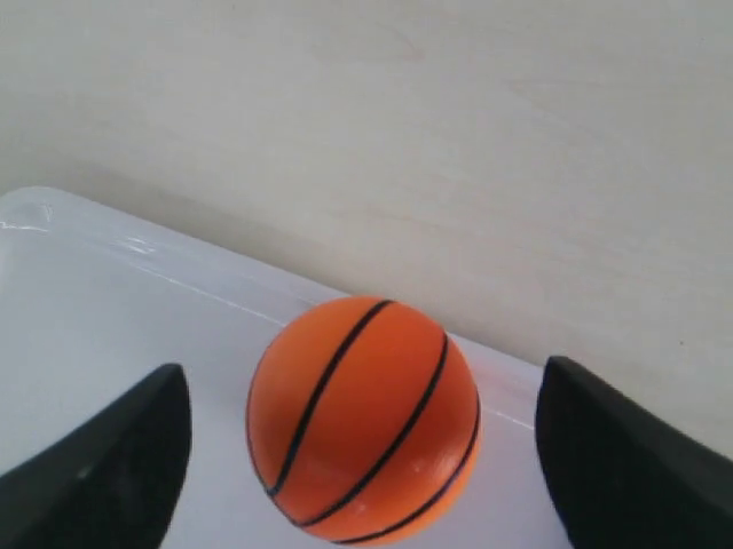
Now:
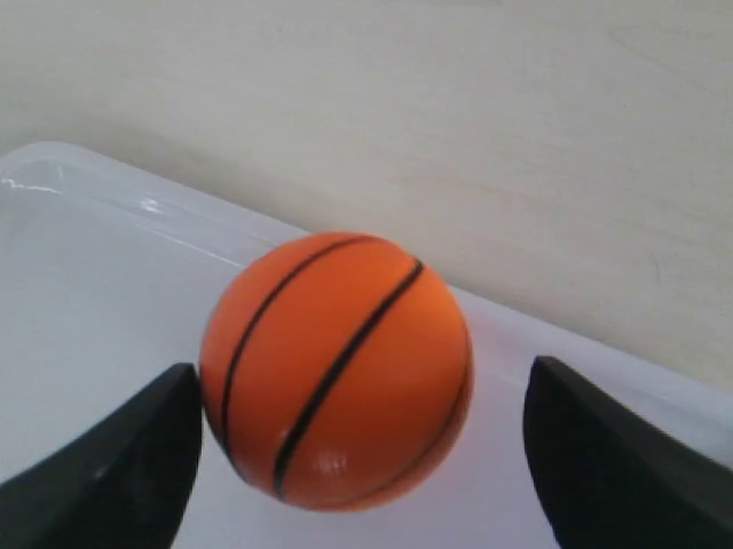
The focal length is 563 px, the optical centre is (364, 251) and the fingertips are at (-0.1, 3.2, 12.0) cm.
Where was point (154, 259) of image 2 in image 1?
[142, 293]
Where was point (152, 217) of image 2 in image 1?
[142, 257]
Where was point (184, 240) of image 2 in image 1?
[170, 277]
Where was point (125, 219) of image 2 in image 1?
[116, 258]
